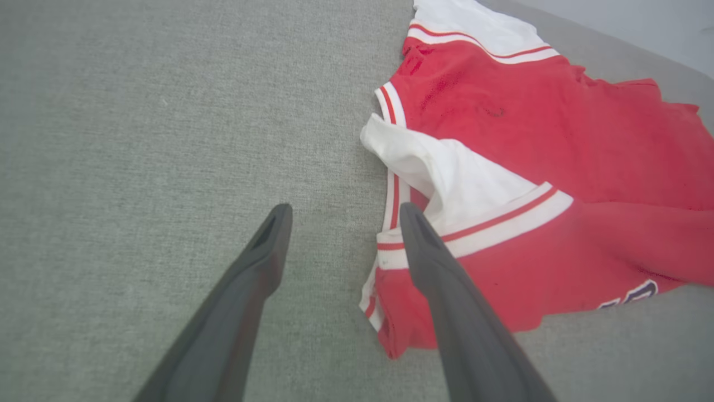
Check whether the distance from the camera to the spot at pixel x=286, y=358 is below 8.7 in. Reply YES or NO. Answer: YES.
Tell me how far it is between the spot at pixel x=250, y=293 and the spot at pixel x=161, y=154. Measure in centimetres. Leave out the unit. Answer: 13.5
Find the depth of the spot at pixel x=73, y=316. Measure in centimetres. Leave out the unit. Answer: 12.4
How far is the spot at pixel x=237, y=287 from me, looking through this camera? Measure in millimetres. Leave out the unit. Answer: 70
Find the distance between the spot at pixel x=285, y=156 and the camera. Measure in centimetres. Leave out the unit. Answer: 17.4
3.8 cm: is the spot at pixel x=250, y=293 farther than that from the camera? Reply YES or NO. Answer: YES.
